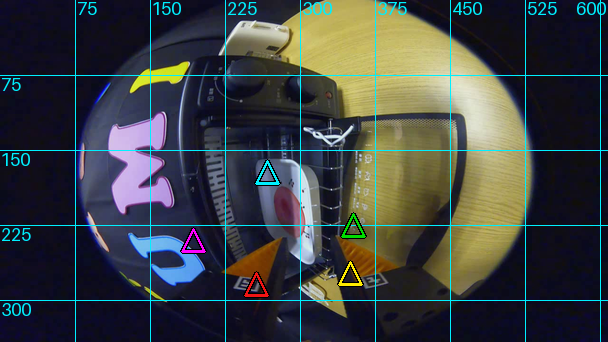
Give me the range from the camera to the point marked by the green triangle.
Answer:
20.5 centimetres
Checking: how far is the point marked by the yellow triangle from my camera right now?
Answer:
7.7 centimetres
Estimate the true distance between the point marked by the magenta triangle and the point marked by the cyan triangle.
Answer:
48.9 centimetres
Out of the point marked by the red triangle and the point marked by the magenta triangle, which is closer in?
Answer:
The point marked by the red triangle
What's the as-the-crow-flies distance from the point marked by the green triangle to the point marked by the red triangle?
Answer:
17.2 centimetres
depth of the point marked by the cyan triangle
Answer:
22.1 centimetres
